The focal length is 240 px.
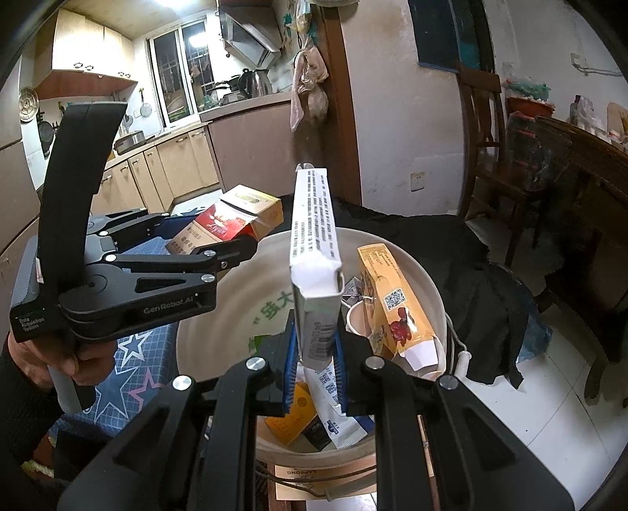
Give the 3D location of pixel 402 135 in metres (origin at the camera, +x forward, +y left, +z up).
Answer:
(0.877, -0.365, 0.523)

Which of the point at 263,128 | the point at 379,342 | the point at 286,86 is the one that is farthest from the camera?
the point at 286,86

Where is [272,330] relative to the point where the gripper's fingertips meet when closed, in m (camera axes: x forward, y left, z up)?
(0.225, 0.067, -0.072)

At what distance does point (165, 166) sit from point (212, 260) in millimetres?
2700

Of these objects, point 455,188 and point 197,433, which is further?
point 455,188

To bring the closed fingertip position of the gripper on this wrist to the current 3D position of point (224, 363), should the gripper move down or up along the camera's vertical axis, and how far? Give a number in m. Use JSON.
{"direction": "down", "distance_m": 0.087}

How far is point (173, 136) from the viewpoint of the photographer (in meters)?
1.940

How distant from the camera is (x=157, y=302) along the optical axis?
0.290ft

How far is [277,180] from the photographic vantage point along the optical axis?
1120 millimetres

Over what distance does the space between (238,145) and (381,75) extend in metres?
0.688

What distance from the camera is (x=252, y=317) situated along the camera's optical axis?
317 mm

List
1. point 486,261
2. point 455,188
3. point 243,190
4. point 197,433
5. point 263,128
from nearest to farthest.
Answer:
1. point 197,433
2. point 243,190
3. point 486,261
4. point 263,128
5. point 455,188

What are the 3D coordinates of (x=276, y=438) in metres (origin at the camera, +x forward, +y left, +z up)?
(0.263, 0.055, -0.247)

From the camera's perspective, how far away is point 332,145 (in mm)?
937

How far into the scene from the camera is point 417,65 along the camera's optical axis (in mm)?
699

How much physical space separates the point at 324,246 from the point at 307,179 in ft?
0.168

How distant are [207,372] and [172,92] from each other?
3.241 meters

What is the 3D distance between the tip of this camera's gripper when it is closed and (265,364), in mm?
56

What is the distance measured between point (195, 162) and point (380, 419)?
270.8 cm

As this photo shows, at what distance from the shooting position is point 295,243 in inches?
3.25

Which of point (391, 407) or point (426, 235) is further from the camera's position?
point (426, 235)

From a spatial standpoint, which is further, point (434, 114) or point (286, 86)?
point (286, 86)

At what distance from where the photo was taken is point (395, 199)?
41.22 inches

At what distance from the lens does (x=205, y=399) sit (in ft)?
0.208

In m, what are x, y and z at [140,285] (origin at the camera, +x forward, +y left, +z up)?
(0.090, 0.082, -0.012)

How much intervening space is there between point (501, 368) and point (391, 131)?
971 mm

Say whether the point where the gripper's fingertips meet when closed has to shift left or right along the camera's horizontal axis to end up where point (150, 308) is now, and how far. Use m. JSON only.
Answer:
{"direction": "left", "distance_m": 0.074}
